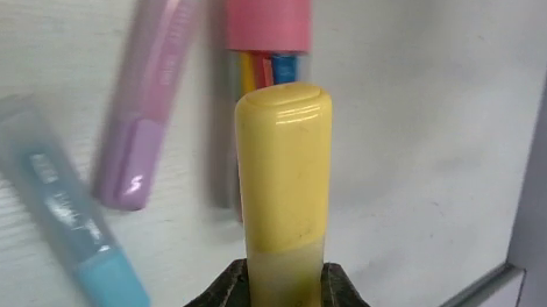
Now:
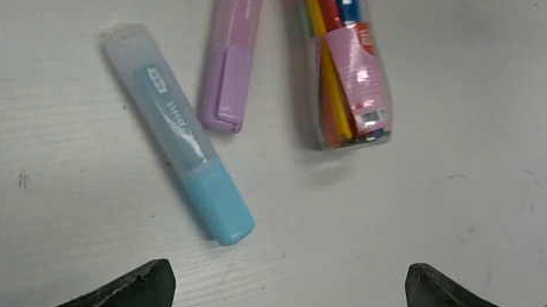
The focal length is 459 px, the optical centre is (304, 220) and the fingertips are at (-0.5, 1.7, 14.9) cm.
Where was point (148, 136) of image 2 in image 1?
[31, 218]
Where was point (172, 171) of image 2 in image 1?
[60, 255]
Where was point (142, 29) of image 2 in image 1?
[28, 104]
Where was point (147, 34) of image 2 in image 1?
[34, 110]
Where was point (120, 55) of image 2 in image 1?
out of view
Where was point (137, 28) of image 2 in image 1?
[22, 103]
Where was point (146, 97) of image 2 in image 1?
[30, 184]
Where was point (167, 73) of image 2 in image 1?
[58, 157]
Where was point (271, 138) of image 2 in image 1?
[180, 201]
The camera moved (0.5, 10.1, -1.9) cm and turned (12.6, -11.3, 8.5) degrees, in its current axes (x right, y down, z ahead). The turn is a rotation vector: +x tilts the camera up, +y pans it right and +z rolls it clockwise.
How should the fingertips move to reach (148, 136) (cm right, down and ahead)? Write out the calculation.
Same point in image 1: (31, 218)
Lens distortion: small
Without the rotation = (31, 218) rotated by (-12.6, 11.3, -8.5) degrees = (145, 348)
Shift in y = 348 − 136 = 212 px
Pixels from centre = 348 − 220 = 128 px
Depth = (focal length × move down − pixels from centre × move ahead) / shift = (459 × 10.1 − 128 × (-1.9)) / 212 = (4635.9 − (-243.2)) / 212 = 4879.1 / 212 = 23.0 cm
Right of the camera = (x − centre x) × depth / focal length = (148 − 304) × 23.0 / 459 = -7.8 cm
Down from the camera = (y − centre y) × depth / focal length = (136 − 220) × 23.0 / 459 = -4.2 cm
Offset = (right, down, depth) − fingertips = (-7.8, -4.2, 23.0) − (-0.5, 1.7, 14.9) = (-7.3, -5.9, 8.1) cm
Would closing now pinch that exact spot? no
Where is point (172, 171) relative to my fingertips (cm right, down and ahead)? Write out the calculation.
Same point in image 1: (60, 255)
Lens distortion: small
Without the rotation = (60, 255) rotated by (-12.6, 11.3, -8.5) degrees = (172, 382)
Shift in y = 382 − 171 = 211 px
Pixels from centre = 382 − 220 = 162 px
Depth = (focal length × move down − pixels from centre × move ahead) / shift = (459 × 10.1 − 162 × (-1.9)) / 211 = (4635.9 − (-307.8)) / 211 = 4943.7 / 211 = 23.4 cm
Right of the camera = (x − centre x) × depth / focal length = (172 − 304) × 23.4 / 459 = -6.7 cm
Down from the camera = (y − centre y) × depth / focal length = (171 − 220) × 23.4 / 459 = -2.5 cm
Offset = (right, down, depth) − fingertips = (-6.7, -2.5, 23.4) − (-0.5, 1.7, 14.9) = (-6.2, -4.2, 8.5) cm
Would closing now pinch that exact spot? no
